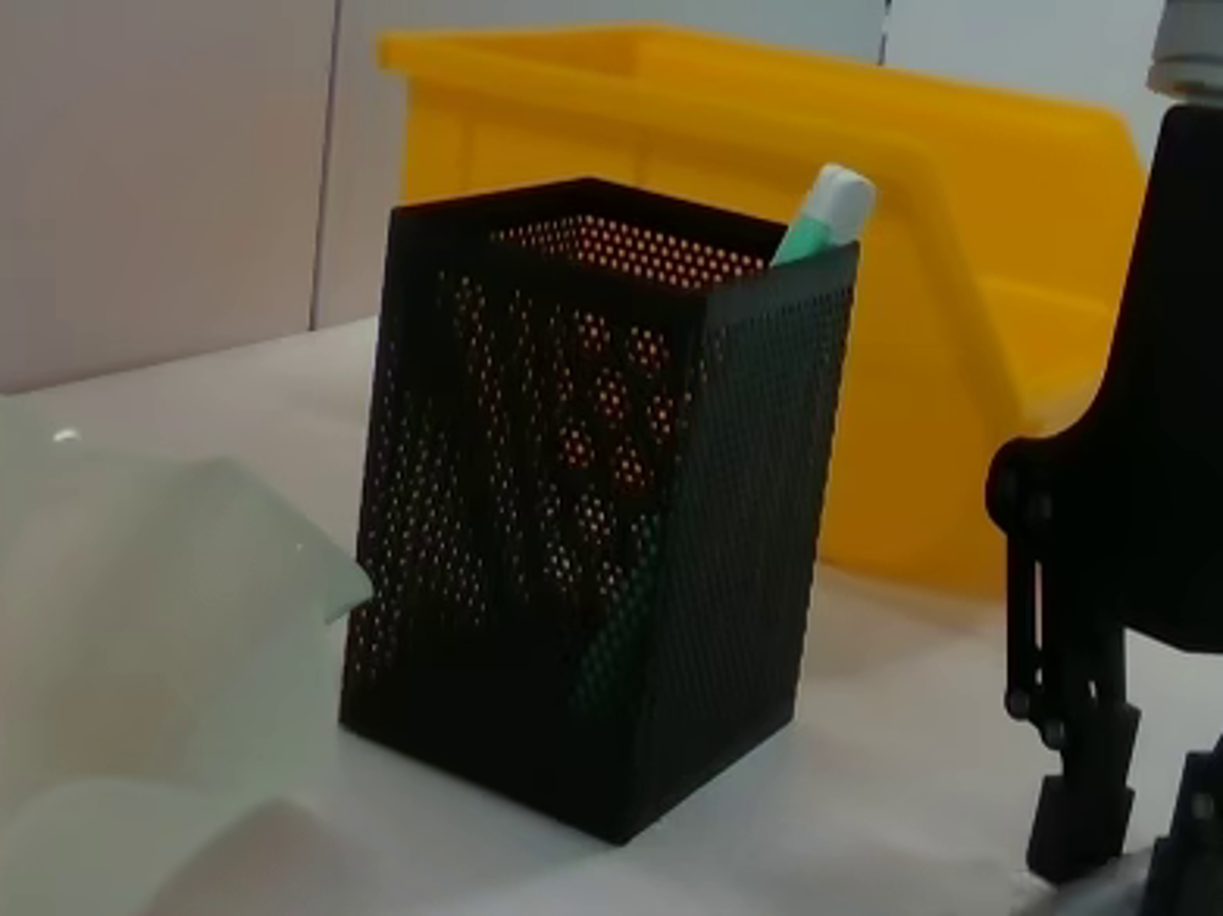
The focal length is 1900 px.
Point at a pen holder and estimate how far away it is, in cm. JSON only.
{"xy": [608, 389], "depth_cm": 35.6}
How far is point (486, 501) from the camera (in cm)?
37.1
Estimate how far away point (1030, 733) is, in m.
0.434
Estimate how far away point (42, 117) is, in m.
0.568
